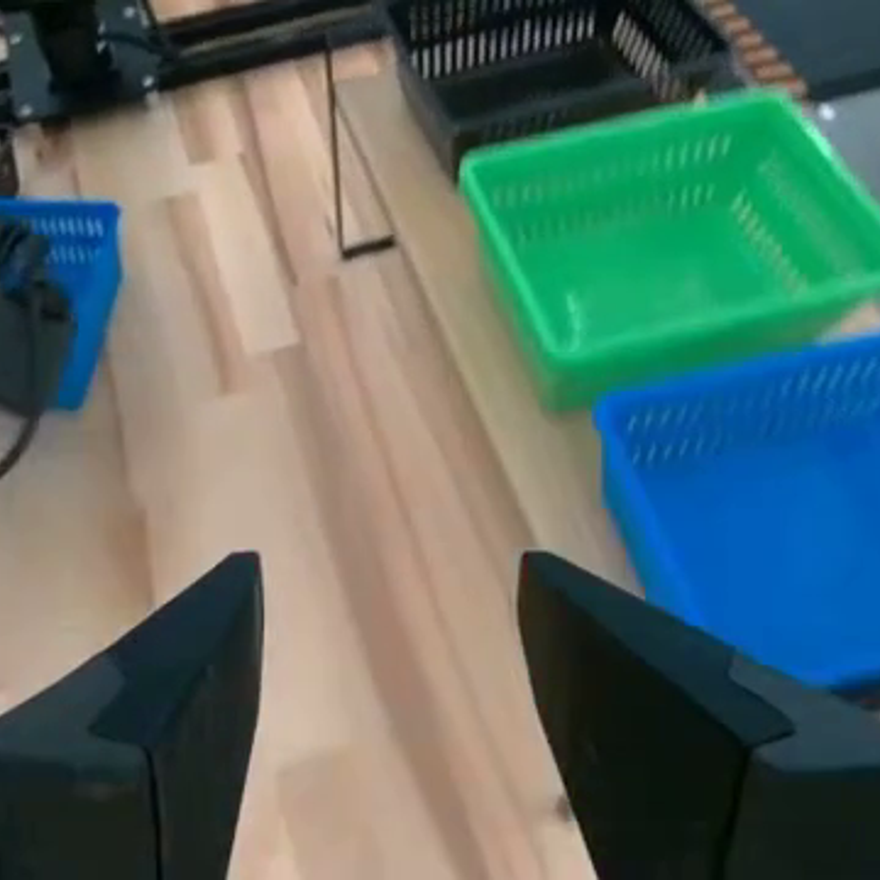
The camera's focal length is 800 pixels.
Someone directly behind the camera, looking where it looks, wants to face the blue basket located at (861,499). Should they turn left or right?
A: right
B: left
A
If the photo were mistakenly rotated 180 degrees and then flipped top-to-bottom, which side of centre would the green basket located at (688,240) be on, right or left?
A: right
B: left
B
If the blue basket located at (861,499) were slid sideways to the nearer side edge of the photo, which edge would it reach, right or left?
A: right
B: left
A
